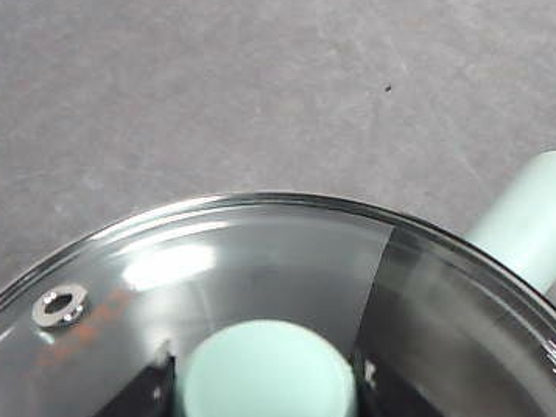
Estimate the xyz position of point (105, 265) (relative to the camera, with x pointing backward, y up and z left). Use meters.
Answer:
(-0.185, -0.015, 0.045)

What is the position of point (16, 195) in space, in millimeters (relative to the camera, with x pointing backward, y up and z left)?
(-384, 7, 142)

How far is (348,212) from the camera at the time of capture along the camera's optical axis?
197 millimetres

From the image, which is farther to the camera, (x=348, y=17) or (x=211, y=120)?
(x=348, y=17)

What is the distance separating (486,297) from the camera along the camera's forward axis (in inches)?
7.03

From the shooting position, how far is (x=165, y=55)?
1.527 ft

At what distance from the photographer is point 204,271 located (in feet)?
0.633

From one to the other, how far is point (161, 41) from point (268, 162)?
0.135m

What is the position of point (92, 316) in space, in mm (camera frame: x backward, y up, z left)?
(-178, -27, 47)

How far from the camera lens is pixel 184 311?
187 millimetres

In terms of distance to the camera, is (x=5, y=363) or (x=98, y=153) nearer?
(x=5, y=363)

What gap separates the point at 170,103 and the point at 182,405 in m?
0.343

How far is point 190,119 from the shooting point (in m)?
0.426

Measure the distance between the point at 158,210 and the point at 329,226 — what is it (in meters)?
0.048

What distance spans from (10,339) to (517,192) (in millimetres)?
159

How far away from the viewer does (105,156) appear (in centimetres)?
40.4

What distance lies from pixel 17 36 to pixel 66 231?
0.180 metres

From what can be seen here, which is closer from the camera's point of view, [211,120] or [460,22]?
[211,120]

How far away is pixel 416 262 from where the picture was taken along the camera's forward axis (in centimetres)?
18.8

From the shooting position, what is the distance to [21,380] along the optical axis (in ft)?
0.543

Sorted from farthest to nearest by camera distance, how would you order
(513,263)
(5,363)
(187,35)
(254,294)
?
(187,35) > (513,263) > (254,294) > (5,363)

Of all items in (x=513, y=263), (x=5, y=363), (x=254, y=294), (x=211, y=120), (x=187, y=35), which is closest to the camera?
(x=5, y=363)

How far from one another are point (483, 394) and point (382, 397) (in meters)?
0.081
